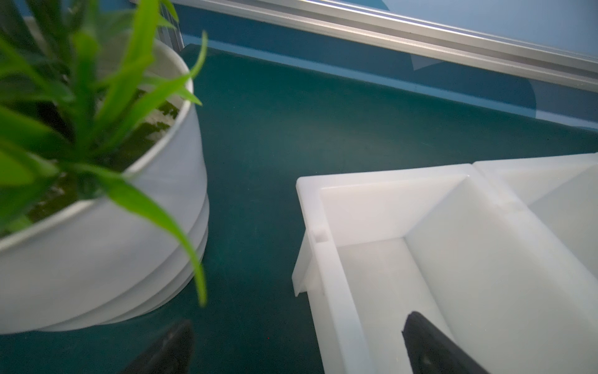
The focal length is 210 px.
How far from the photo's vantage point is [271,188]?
0.674ft

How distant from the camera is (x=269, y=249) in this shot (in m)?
0.170

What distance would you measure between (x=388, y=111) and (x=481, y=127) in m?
0.150

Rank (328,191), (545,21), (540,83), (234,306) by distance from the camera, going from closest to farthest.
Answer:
1. (328,191)
2. (234,306)
3. (545,21)
4. (540,83)

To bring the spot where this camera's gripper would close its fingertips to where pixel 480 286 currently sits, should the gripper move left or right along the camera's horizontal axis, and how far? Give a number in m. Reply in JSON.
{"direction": "right", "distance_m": 0.114}

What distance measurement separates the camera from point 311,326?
0.471 ft

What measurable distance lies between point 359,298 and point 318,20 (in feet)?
1.011

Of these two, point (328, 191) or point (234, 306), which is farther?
point (234, 306)

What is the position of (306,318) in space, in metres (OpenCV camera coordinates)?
(0.008, 0.073, 0.146)

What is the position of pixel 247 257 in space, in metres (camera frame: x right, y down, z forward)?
(-0.036, 0.038, 0.164)

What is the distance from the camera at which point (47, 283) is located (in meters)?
0.060

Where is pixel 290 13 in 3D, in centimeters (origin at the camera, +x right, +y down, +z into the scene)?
(-0.4, -22.8, 26.7)

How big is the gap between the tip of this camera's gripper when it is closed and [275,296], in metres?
0.059

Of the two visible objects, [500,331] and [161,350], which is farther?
[500,331]

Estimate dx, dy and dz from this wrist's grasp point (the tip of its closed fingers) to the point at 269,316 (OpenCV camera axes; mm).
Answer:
(-16, 20, 50)

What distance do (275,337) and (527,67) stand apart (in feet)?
1.400

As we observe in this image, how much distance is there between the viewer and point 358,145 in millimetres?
262

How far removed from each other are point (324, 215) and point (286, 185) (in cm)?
11.1

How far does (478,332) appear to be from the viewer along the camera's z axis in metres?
0.130

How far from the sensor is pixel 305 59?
344 millimetres

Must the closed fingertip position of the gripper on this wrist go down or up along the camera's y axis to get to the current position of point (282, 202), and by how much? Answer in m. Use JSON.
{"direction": "up", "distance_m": 0.053}

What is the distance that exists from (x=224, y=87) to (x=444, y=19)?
1.019 ft

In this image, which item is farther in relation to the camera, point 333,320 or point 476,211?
point 476,211

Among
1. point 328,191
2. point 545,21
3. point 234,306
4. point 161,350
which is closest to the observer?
point 161,350

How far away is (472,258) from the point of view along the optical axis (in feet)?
0.429

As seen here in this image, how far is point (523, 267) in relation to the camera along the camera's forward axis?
0.351 ft

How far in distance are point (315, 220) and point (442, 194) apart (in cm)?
10.0
